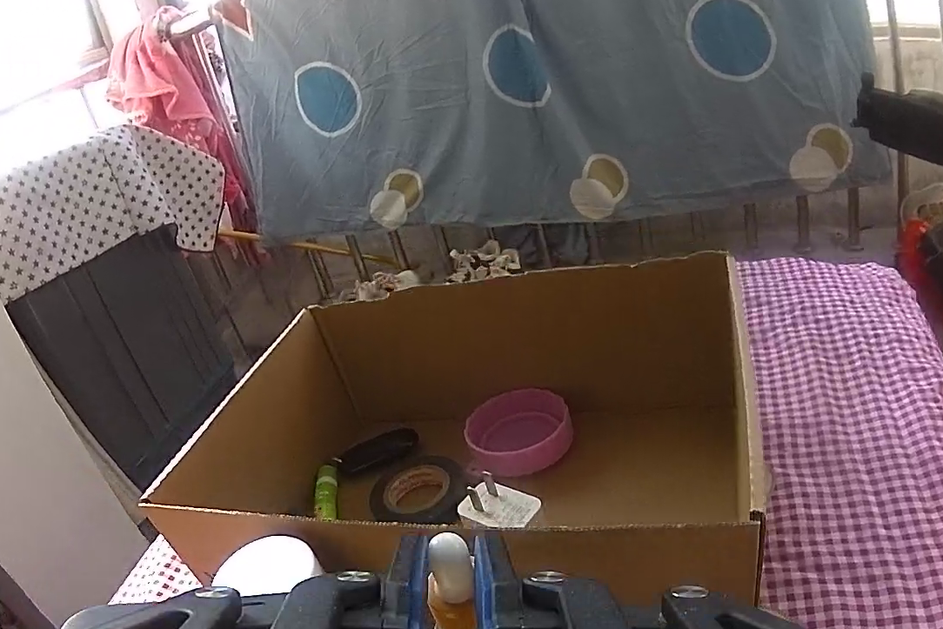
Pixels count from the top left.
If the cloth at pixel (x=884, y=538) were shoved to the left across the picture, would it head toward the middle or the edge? the middle
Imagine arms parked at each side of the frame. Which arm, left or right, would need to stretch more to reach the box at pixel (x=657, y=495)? left
